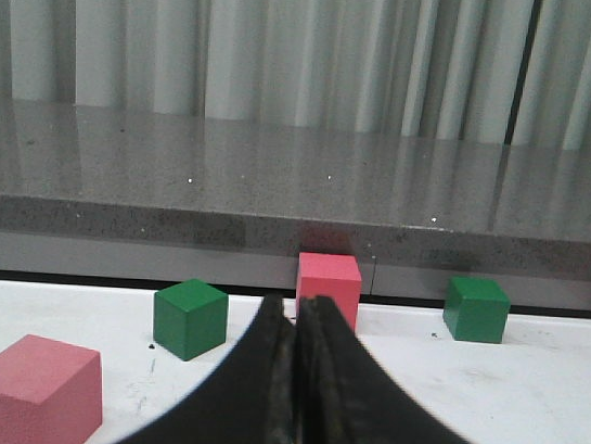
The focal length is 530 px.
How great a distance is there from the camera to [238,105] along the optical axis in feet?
3.61

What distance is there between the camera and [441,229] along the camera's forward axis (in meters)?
0.57

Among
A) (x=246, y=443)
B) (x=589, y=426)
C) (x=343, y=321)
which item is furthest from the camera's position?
(x=589, y=426)

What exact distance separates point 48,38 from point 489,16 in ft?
2.83

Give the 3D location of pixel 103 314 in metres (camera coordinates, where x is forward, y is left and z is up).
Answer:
(0.534, 0.190, -0.091)

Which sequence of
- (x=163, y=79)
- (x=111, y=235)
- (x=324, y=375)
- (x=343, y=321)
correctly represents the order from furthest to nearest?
(x=163, y=79) > (x=111, y=235) > (x=343, y=321) > (x=324, y=375)

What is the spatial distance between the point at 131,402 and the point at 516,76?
0.92m

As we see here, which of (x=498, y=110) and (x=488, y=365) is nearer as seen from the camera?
(x=488, y=365)

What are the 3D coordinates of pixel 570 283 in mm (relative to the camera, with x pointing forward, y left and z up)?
(599, -310, -69)

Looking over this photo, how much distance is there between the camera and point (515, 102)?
105.3 cm

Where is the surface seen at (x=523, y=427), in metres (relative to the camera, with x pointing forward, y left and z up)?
(0.425, -0.180, -0.162)

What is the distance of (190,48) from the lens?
1070 mm

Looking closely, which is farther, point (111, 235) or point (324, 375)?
point (111, 235)

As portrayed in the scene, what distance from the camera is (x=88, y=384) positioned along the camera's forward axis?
36.2 centimetres

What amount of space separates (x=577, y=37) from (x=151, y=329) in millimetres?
940

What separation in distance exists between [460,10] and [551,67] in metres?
0.21

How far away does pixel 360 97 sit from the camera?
102.8 centimetres

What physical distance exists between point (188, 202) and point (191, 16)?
0.60 m

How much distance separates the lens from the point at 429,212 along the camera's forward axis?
62.9 centimetres

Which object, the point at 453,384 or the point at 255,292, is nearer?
the point at 453,384

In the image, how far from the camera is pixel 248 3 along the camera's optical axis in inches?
39.84

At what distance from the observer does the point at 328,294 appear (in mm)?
517

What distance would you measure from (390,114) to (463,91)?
0.14 m
